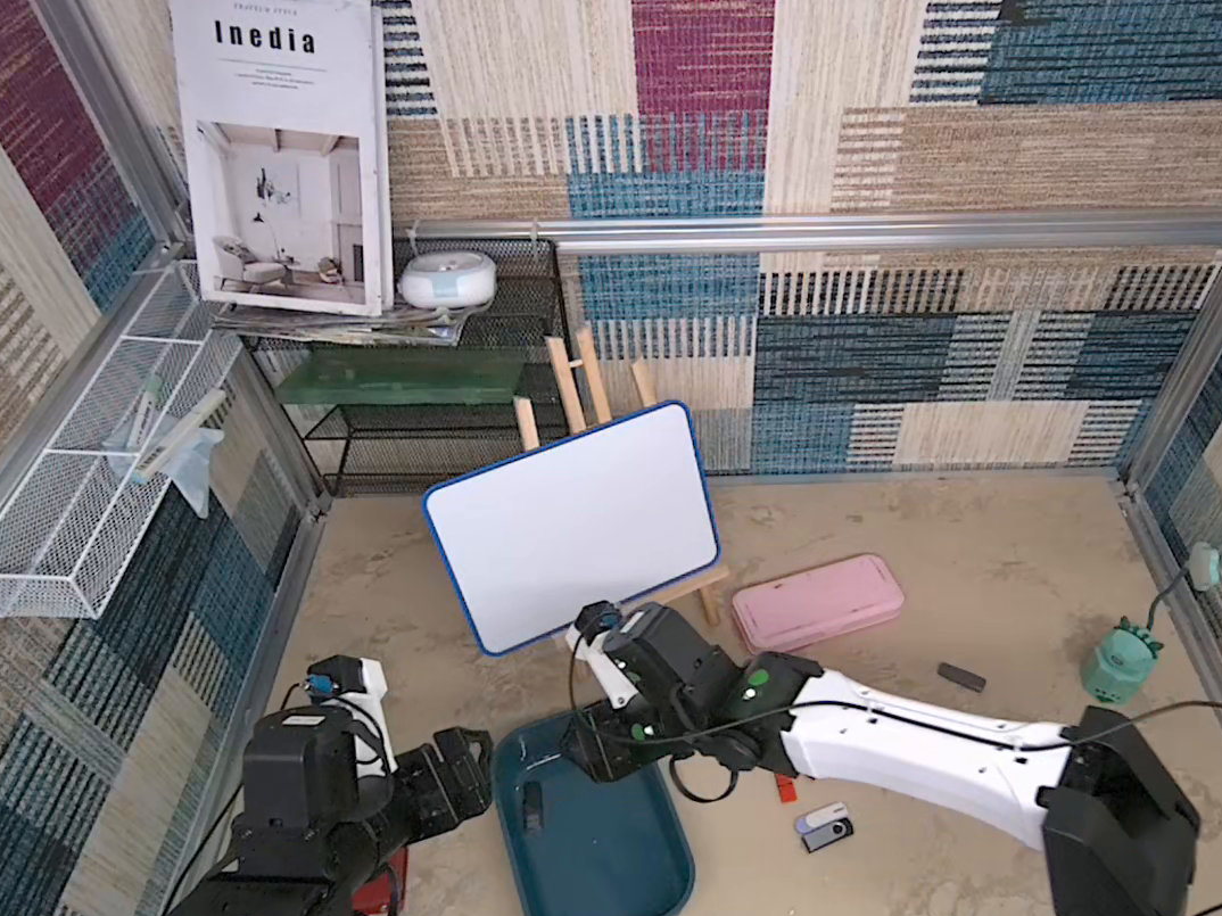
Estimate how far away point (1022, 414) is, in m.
1.199
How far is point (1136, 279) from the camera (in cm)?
104.0
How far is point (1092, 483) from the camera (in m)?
1.242
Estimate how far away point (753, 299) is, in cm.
105.9
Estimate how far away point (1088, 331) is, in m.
1.098
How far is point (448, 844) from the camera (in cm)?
90.6
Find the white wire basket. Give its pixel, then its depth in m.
(59, 544), 0.715 m
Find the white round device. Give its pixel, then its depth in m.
(440, 278), 0.888 m
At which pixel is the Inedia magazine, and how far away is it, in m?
(288, 89), 0.772 m
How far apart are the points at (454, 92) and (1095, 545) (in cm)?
93.9
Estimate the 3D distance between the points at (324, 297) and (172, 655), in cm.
42.8
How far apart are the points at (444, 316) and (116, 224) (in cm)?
37.1
